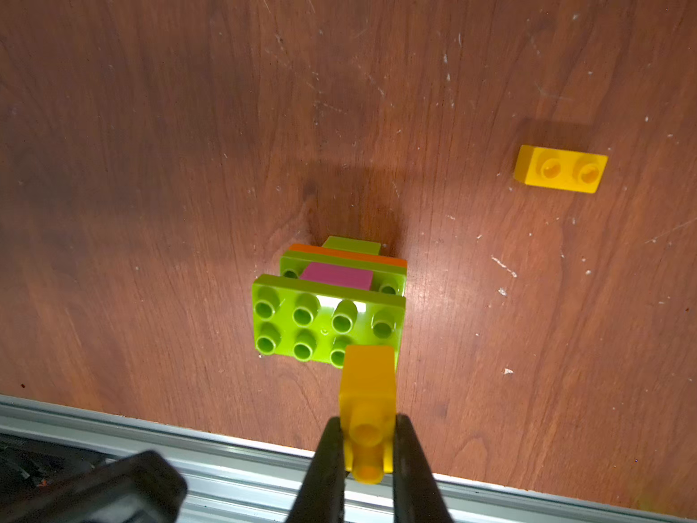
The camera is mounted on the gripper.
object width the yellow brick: 1.6cm
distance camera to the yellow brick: 8.5cm
